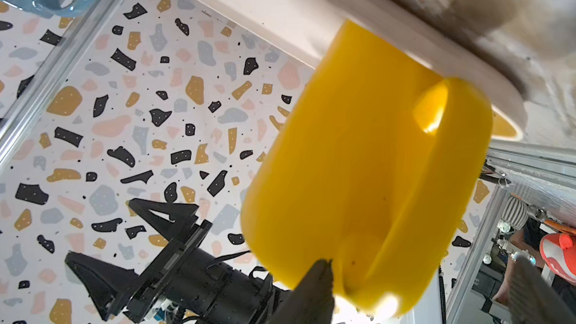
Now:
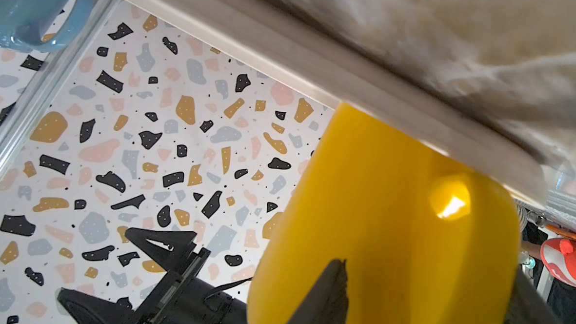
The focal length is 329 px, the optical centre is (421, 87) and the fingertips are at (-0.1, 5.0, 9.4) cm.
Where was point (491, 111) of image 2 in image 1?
[469, 21]
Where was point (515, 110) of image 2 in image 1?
[488, 9]
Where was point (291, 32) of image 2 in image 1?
out of view
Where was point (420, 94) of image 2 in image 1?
[406, 15]
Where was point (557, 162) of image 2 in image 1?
[535, 88]
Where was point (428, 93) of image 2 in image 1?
[414, 15]
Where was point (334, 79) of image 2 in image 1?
out of view
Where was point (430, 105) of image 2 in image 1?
[415, 23]
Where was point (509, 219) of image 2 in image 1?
[483, 115]
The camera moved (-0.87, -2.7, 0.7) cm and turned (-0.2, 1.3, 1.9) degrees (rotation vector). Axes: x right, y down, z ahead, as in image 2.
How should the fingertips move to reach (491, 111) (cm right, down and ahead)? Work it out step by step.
Same point in image 1: (469, 21)
Lens distortion: small
Without the rotation = (469, 21) rotated by (0.2, -1.3, -1.9) degrees = (459, 19)
Shift in y = 19 - 111 = -92 px
Pixels from centre = 19 - 87 = -68 px
Depth = (focal length * move down - pixels from centre * move ahead) / shift = (329 * (-2.7) - (-68) * 0.7) / (-92) = (-888.3 - (-47.6)) / (-92) = -840.7 / (-92) = 9.1 cm
Right of the camera = (x - centre x) * depth / focal length = (491 - 421) * 9.1 / 329 = 1.9 cm
Down from the camera = (y - centre y) * depth / focal length = (111 - 87) * 9.1 / 329 = 0.7 cm
Offset = (right, down, depth) - fingertips = (1.9, 0.7, 9.1) - (-0.1, 5.0, 9.4) = (2.0, -4.3, -0.3) cm
Between the fingers? no
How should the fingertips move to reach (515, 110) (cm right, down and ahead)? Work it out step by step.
Same point in image 1: (488, 9)
Lens distortion: small
Without the rotation = (488, 9) rotated by (0.2, -1.3, -1.9) degrees = (478, 6)
Shift in y = 6 - 110 = -104 px
Pixels from centre = 6 - 87 = -81 px
Depth = (focal length * move down - pixels from centre * move ahead) / shift = (329 * (-2.7) - (-81) * 0.7) / (-104) = (-888.3 - (-56.7)) / (-104) = -831.6 / (-104) = 8.0 cm
Right of the camera = (x - centre x) * depth / focal length = (515 - 421) * 8.0 / 329 = 2.3 cm
Down from the camera = (y - centre y) * depth / focal length = (110 - 87) * 8.0 / 329 = 0.6 cm
Offset = (right, down, depth) - fingertips = (2.3, 0.6, 8.0) - (-0.1, 5.0, 9.4) = (2.4, -4.4, -1.4) cm
Between the fingers? no
